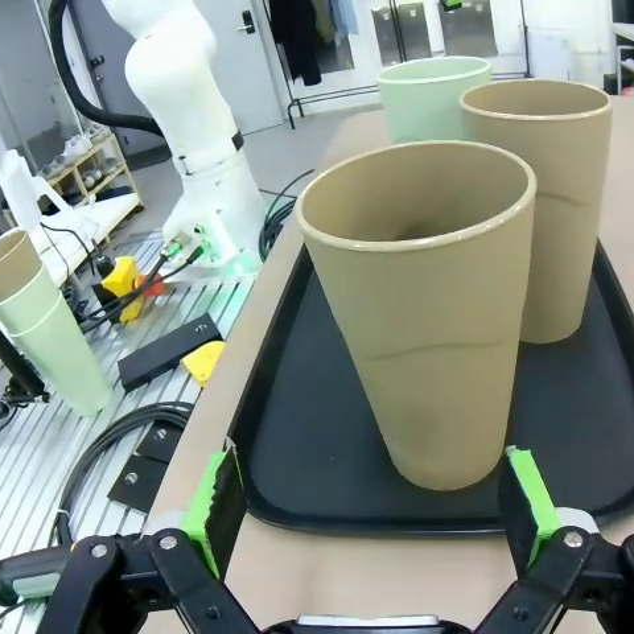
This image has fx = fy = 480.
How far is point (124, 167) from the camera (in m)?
3.089
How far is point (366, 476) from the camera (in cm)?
25.8
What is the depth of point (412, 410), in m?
0.193
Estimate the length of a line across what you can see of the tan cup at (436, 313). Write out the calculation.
Real size ~ 7.0 cm
Opposite edges: (331, 305), (519, 321)
Size in the image = sqrt((519 - 331)**2 + (321 - 305)**2) = 189 px
